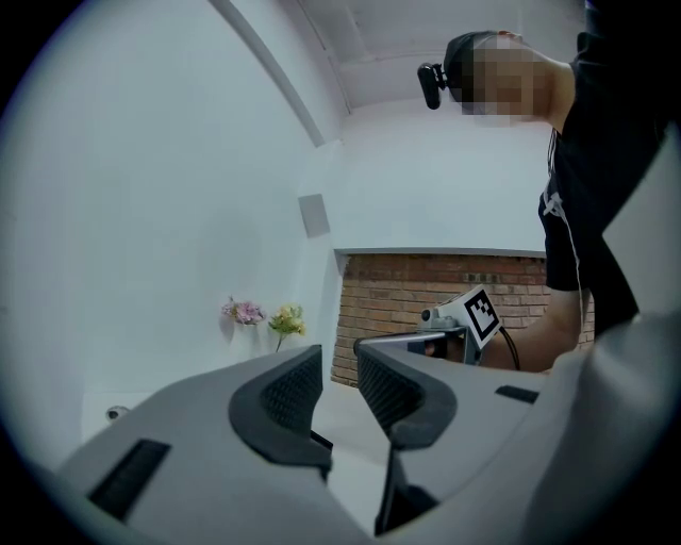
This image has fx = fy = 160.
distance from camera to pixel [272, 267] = 0.673 meters
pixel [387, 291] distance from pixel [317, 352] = 0.829 meters
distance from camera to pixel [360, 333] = 0.866 meters
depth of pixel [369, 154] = 1.016 meters
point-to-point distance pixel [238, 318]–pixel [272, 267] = 0.297 meters
